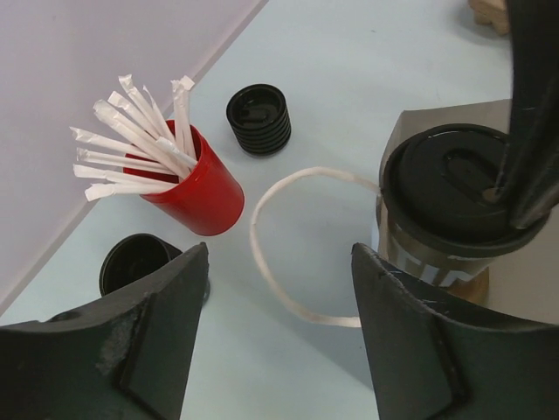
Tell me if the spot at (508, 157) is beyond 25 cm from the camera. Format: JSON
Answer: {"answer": false}
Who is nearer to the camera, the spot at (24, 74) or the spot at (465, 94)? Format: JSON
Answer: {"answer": "spot at (24, 74)"}
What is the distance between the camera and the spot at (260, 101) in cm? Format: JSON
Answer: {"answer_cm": 52.4}
